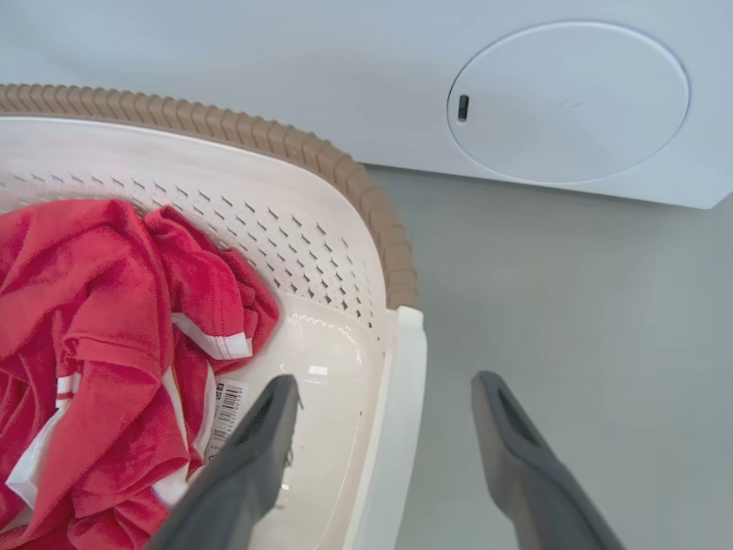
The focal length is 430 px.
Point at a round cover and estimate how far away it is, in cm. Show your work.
Position in the image: (568, 103)
Endpoints: (449, 107), (689, 97)
Size in the image = sqrt((689 - 449)**2 + (107 - 97)**2) = 240 px
Actual size ~ 9.6 cm
Depth = focal length * actual size / size in the image = 430 * 9.6 / 240 = 17.2 cm
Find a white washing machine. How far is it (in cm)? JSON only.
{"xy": [342, 70], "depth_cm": 19.8}
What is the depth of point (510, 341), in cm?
26.4
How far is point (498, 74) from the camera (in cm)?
17.5
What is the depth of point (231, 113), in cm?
15.9
